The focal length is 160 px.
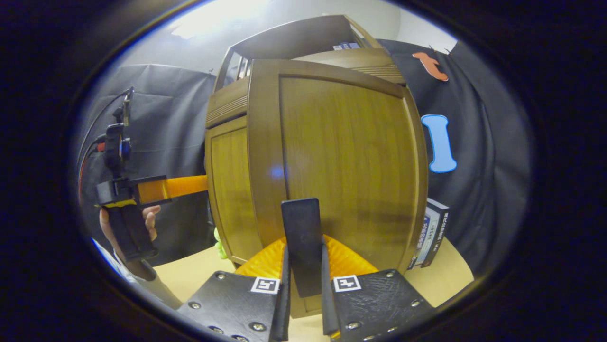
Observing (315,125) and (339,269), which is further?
(315,125)

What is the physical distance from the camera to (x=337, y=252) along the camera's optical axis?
0.334 feet

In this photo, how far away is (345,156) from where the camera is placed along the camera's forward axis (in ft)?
0.460

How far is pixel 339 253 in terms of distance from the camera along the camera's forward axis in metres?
0.100

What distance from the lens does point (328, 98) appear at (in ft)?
0.443

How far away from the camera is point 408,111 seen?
0.153 metres

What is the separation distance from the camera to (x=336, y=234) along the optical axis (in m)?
0.140

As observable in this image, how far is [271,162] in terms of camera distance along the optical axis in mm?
122

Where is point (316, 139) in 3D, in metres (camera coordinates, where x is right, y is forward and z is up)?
(0.011, 0.134, 0.036)

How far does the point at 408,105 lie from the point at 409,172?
105 millimetres

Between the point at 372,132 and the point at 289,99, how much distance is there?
0.093 meters

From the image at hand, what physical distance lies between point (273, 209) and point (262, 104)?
0.104 metres

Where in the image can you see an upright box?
(428, 232)

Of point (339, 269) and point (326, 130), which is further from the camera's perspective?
point (326, 130)

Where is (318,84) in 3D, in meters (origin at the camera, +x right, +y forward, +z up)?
(0.015, 0.132, 0.107)

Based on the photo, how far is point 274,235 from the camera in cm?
12.3

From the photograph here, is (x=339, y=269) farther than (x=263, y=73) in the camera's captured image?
No
